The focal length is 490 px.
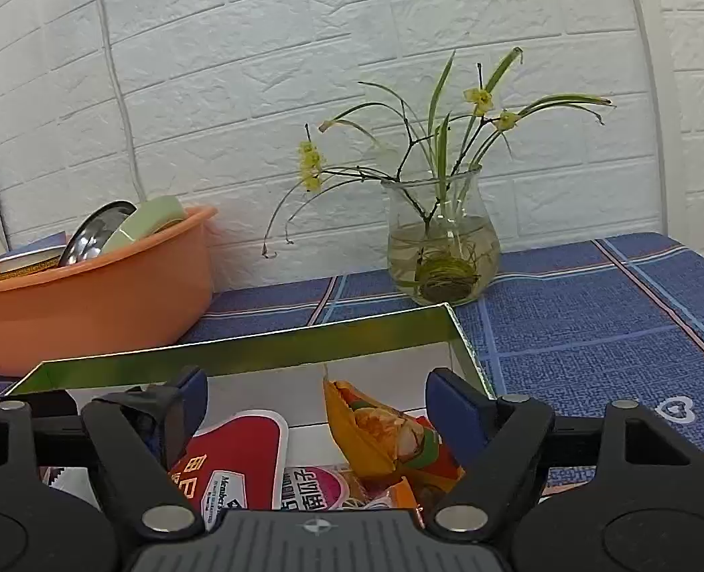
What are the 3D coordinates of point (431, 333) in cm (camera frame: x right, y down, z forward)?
(4.6, 2.8, 28.6)

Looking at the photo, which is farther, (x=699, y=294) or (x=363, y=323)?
(x=699, y=294)

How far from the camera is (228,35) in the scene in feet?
1.755

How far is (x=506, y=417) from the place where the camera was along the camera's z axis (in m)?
0.099

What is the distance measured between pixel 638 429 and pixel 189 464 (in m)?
0.180

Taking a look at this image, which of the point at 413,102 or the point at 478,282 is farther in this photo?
the point at 413,102

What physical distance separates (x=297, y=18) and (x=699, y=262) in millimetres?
514

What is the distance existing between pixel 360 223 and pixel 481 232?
18.5cm

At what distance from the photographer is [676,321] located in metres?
0.330

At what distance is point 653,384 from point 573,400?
0.183 feet

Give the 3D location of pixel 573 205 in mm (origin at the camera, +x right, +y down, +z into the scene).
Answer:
(264, -91, 546)

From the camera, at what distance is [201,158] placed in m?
0.594

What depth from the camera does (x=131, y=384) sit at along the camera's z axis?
0.991 feet

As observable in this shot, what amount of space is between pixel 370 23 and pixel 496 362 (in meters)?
0.395

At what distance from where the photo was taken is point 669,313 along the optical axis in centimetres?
34.4

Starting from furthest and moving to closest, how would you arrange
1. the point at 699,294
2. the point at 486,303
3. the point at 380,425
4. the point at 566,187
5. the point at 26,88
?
the point at 26,88 → the point at 566,187 → the point at 486,303 → the point at 699,294 → the point at 380,425

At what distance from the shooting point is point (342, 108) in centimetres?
54.9

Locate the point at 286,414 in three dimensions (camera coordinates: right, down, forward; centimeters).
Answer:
(-4.0, 8.1, 30.5)

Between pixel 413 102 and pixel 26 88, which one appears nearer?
pixel 413 102

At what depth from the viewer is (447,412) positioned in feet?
0.413

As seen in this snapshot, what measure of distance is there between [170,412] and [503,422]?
0.071 metres

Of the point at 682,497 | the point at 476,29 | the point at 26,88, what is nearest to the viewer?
the point at 682,497

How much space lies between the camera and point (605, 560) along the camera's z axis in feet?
0.155
